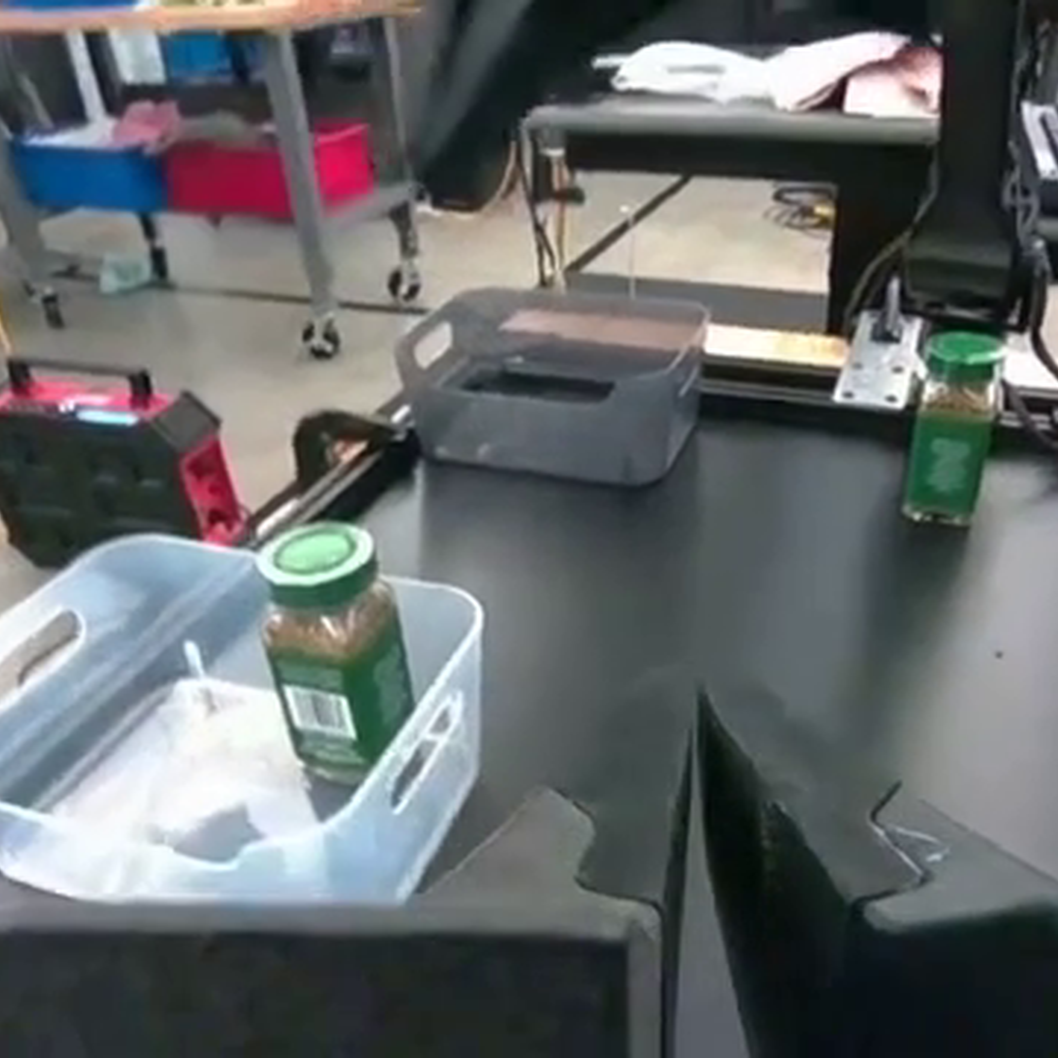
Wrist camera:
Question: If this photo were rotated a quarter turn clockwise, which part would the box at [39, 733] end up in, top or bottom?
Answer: top

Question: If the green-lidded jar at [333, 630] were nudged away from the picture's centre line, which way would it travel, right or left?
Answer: left

